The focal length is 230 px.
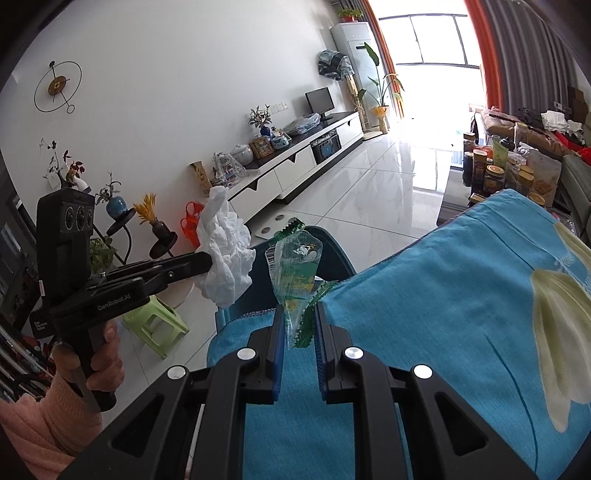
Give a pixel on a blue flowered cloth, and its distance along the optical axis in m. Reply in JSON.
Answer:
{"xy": [461, 295], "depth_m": 0.150}

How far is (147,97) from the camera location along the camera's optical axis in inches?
40.65

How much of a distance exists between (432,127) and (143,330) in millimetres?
3736

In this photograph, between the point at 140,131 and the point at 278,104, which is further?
the point at 278,104

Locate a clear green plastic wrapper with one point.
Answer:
[296, 269]

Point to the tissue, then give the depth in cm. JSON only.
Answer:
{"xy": [225, 258], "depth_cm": 19.5}

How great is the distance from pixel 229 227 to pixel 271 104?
2095 millimetres

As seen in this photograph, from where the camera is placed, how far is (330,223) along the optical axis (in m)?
1.469

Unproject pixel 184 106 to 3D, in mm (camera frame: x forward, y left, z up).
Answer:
(1254, 832, 1104)

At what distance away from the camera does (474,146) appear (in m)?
0.756

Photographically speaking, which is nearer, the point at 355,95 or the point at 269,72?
the point at 269,72

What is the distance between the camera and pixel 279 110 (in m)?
1.855

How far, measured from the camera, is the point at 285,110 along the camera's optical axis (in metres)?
1.903

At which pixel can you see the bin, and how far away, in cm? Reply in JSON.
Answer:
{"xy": [332, 243], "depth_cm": 32.0}

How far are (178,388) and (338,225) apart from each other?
141.8 centimetres

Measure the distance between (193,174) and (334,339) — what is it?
172.5cm

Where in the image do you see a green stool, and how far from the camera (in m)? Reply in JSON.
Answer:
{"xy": [159, 325], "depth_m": 1.228}

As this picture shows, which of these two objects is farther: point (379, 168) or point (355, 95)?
point (355, 95)

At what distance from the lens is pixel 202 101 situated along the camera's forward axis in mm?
1328

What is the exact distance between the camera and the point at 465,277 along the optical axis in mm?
158

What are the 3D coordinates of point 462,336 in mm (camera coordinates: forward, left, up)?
(128, -122, -60)

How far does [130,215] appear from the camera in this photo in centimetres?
102.3
